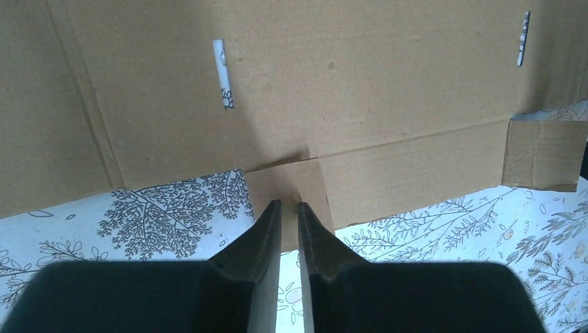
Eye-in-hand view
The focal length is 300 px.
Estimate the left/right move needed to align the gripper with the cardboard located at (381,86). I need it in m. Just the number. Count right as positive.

0.047

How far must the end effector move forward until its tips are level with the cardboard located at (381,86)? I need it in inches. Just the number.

2.1

